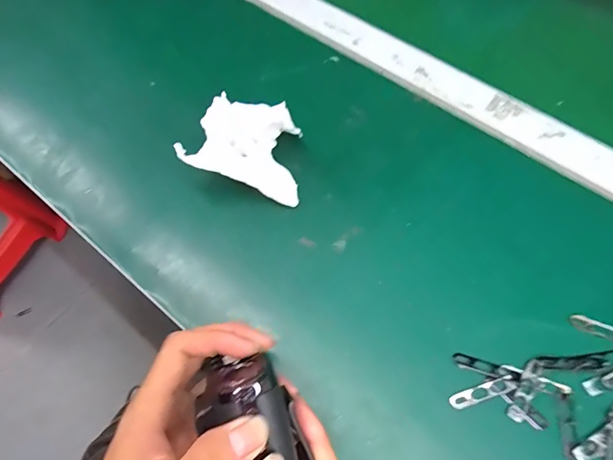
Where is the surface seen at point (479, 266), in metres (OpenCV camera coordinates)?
(0.134, 0.028, 0.334)

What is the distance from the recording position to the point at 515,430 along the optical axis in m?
0.28

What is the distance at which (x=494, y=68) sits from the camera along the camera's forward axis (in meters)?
0.89

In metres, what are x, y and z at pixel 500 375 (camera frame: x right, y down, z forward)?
(0.132, 0.099, 0.294)

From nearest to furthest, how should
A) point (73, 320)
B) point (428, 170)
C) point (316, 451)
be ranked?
point (316, 451), point (428, 170), point (73, 320)

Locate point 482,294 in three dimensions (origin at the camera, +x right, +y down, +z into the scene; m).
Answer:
(0.132, 0.049, 0.324)

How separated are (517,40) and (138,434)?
94.4 centimetres

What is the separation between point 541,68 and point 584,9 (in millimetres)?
114

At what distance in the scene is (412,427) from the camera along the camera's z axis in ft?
0.92

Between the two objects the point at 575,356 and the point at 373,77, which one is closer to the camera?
the point at 575,356

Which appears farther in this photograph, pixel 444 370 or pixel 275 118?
pixel 275 118

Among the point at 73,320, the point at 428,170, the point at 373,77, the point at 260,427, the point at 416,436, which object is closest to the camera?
the point at 260,427

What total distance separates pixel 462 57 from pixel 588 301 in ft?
2.36

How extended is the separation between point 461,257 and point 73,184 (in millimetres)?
326

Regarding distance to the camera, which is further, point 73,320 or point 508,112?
point 73,320

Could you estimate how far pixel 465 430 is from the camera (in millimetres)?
282

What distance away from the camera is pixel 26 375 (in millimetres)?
1021

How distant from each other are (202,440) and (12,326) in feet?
3.42

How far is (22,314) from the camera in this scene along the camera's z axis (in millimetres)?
981

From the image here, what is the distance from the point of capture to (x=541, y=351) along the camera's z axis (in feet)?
0.99

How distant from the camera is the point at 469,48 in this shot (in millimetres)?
886

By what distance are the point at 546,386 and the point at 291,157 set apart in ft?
0.82

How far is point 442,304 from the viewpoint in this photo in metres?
0.32
